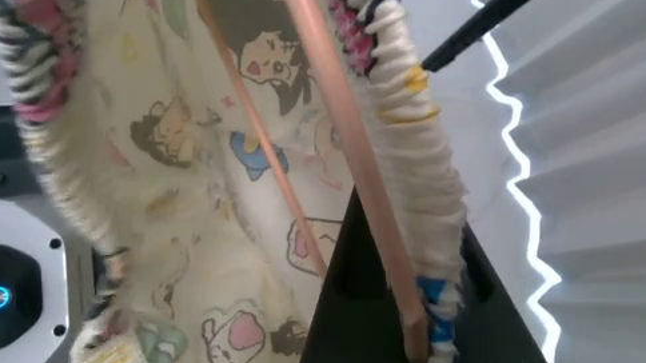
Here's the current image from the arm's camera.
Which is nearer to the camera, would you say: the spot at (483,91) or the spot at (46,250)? The spot at (46,250).
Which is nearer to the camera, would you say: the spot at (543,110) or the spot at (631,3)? The spot at (631,3).
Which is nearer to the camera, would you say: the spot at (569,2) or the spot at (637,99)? The spot at (637,99).
